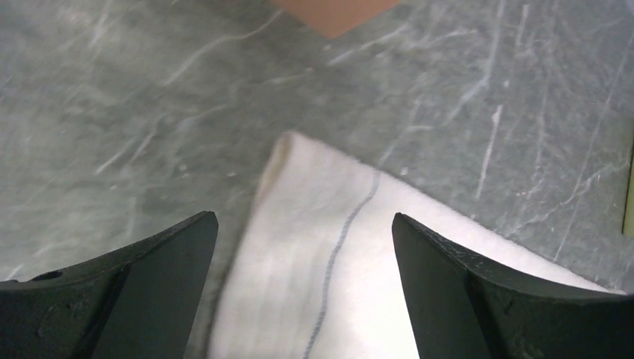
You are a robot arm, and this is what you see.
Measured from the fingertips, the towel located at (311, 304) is 96 mm away.
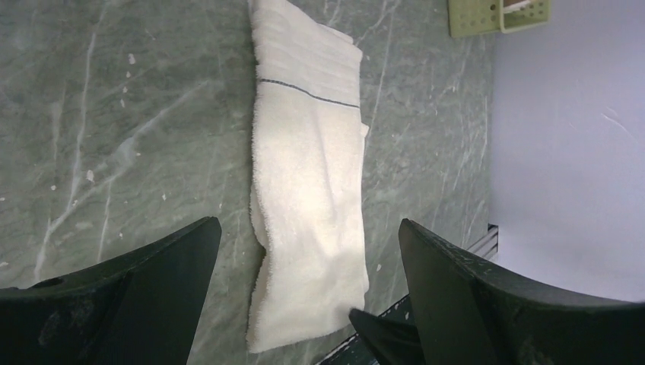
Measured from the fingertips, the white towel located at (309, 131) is 164 mm away.
